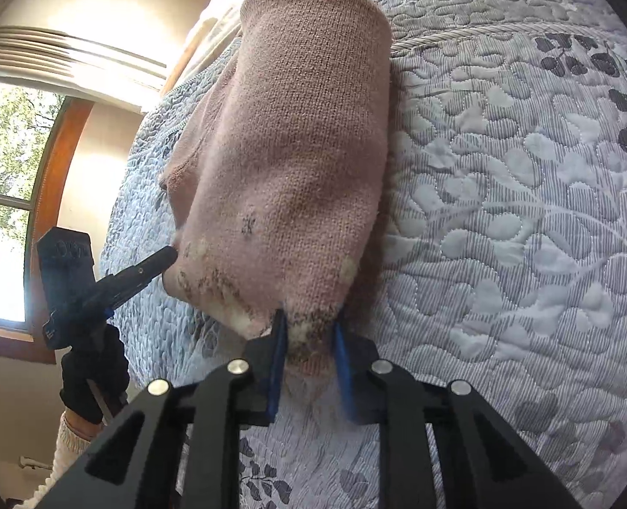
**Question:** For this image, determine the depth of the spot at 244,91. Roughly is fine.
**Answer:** Roughly 121 mm from the viewpoint.

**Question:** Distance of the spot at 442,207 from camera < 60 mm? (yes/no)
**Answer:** No.

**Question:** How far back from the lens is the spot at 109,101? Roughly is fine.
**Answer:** About 826 mm.

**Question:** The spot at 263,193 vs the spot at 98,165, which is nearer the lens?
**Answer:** The nearer one is the spot at 263,193.

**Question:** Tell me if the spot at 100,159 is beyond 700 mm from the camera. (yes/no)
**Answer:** Yes.

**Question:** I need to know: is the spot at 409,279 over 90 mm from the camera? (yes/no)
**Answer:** Yes.

